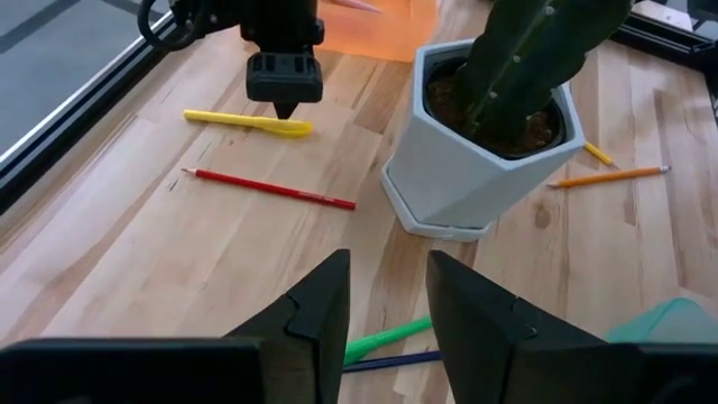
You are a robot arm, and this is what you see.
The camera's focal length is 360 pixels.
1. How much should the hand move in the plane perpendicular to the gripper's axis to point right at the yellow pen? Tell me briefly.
Jog 134mm left and 6mm up.
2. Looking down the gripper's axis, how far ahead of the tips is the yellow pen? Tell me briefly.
It's 302mm.
